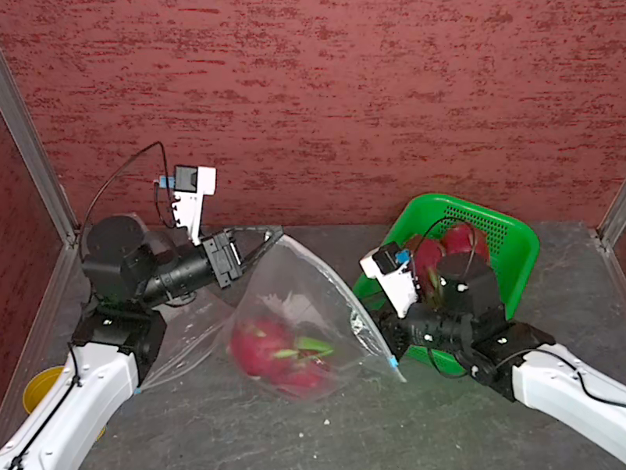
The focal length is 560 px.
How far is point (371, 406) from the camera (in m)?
0.975
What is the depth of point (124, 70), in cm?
97.8
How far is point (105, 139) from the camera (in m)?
1.089
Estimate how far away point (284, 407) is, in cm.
97.1
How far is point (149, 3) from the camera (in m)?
0.884
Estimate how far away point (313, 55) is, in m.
0.946
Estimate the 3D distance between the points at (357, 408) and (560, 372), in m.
0.447
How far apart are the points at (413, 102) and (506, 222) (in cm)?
31.6
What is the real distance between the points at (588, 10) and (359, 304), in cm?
61.8
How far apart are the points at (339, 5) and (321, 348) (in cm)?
53.2
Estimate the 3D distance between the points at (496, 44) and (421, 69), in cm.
12.6
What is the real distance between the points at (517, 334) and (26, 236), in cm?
92.1
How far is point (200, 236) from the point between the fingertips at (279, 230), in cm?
10.3
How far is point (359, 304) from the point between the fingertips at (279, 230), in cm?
13.9
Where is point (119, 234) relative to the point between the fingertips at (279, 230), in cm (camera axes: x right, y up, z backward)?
-15.6, -1.5, 12.1
